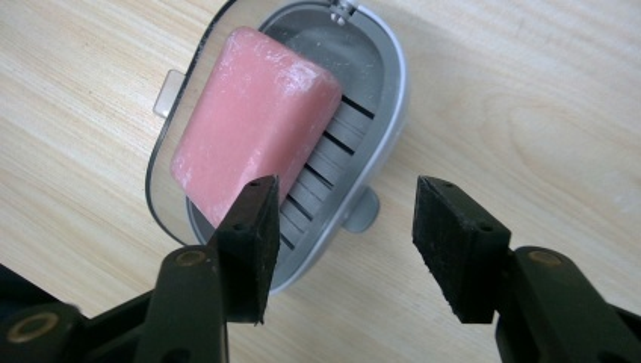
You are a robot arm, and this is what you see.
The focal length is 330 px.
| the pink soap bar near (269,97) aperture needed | 5.5 cm. |
